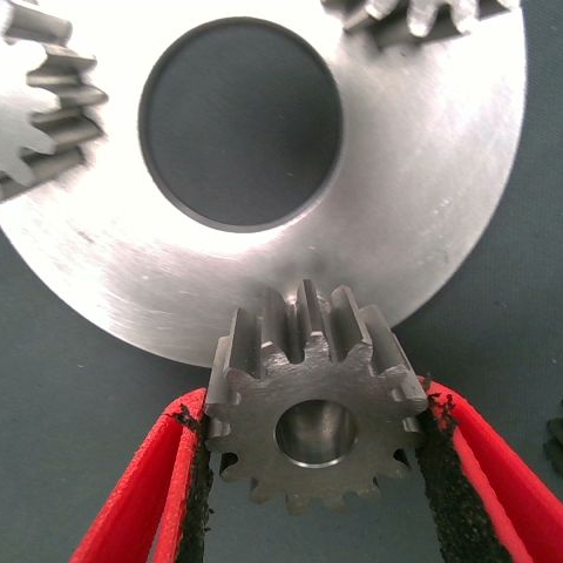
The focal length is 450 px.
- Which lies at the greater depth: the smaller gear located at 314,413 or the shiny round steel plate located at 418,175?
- The shiny round steel plate is more distant.
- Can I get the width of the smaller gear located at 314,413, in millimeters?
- Somewhere near 38mm.
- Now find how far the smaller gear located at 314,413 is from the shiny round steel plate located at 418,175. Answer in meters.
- Around 0.065m.
